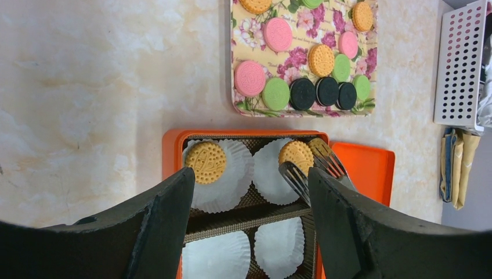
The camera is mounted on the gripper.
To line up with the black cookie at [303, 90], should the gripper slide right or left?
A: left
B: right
B
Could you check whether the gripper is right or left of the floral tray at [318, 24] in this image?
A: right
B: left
B
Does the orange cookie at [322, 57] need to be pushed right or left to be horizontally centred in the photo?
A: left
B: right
A
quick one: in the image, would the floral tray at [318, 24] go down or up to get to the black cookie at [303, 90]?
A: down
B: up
A
